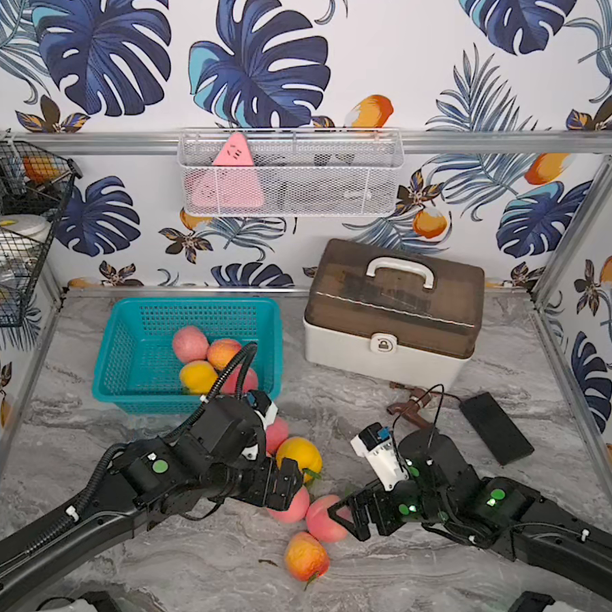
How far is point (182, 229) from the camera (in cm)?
114.2
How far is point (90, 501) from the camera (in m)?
0.491
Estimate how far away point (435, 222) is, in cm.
112.6
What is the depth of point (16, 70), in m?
0.868
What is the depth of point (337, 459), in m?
0.964
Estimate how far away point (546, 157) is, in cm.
99.2
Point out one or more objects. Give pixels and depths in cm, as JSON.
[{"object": "orange peach", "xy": [307, 557], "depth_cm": 79.2}, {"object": "brown white storage box", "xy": [373, 310], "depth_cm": 93.2}, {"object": "black phone", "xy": [491, 422], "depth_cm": 99.8}, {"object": "white bowl in wire basket", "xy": [9, 241], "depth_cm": 81.8}, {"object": "pink triangle object", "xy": [233, 182], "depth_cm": 91.0}]
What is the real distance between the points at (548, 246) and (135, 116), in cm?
94.4
